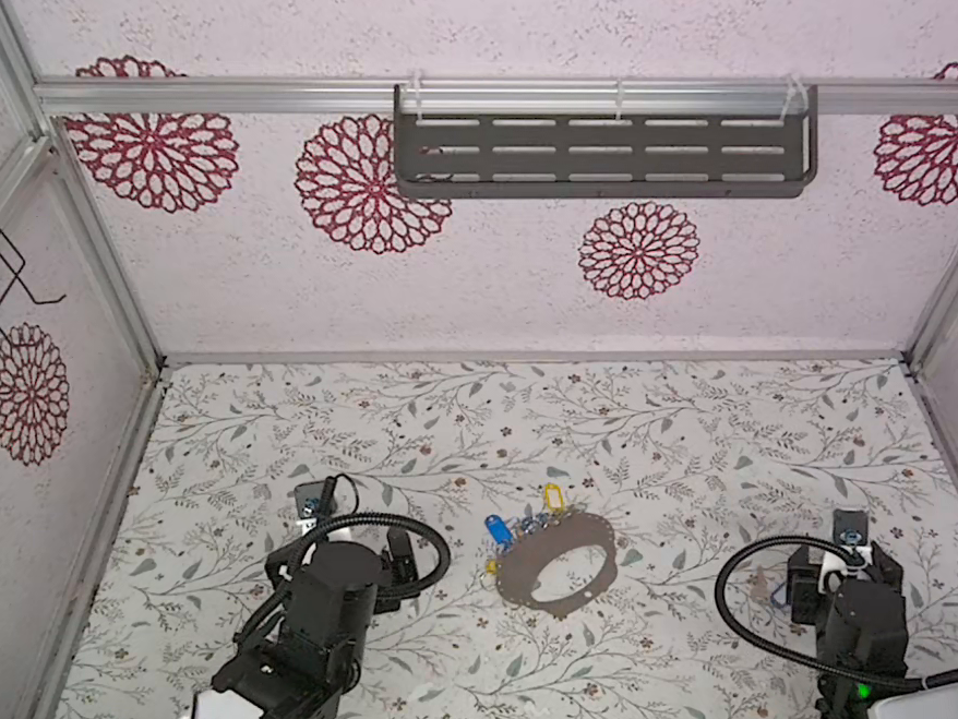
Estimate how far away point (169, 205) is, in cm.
107.5
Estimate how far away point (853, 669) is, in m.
0.718
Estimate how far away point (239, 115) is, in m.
0.984
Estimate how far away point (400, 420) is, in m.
1.164
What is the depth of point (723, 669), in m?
0.928
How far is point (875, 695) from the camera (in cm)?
74.1
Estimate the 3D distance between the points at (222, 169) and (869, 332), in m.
0.972
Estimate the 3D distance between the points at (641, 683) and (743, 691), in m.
0.114
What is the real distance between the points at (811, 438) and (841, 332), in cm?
22.3
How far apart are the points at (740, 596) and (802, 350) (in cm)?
47.7
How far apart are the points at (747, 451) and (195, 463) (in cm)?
76.6
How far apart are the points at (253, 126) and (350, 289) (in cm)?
26.6
